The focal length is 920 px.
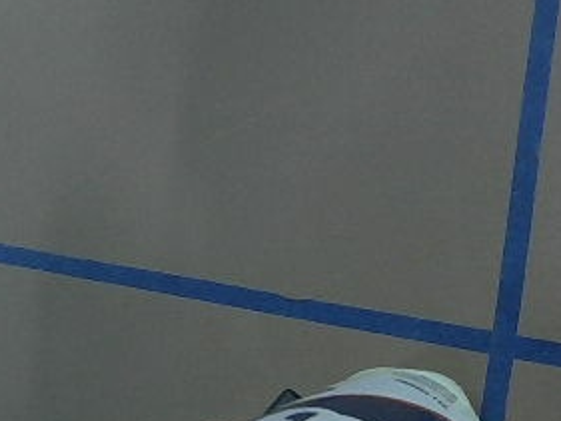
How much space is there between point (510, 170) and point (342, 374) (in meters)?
0.116

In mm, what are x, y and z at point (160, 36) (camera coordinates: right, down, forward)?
(-60, -87, 462)

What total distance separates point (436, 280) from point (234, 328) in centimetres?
9.8

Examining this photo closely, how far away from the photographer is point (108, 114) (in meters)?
0.468

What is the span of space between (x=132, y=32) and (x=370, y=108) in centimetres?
13.1

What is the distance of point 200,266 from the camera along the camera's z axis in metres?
0.445

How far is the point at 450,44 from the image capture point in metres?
0.416

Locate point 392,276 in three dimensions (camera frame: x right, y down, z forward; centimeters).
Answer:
(5.0, 3.0, 41.5)

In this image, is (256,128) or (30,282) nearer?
(256,128)

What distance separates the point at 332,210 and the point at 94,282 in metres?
0.129

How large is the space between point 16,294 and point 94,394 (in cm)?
6.9

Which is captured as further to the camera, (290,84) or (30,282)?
(30,282)

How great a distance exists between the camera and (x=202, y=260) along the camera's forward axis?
445 millimetres

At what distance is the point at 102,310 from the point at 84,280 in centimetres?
1.9

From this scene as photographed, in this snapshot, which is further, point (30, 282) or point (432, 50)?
point (30, 282)

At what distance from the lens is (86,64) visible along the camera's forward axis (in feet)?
1.556

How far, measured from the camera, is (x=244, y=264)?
43.8cm

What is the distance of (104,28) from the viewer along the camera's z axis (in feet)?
1.550

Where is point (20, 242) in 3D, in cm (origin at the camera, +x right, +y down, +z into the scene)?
(-13.7, 1.7, 47.9)

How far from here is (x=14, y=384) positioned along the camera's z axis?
0.473 metres

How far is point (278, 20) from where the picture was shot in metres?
0.443
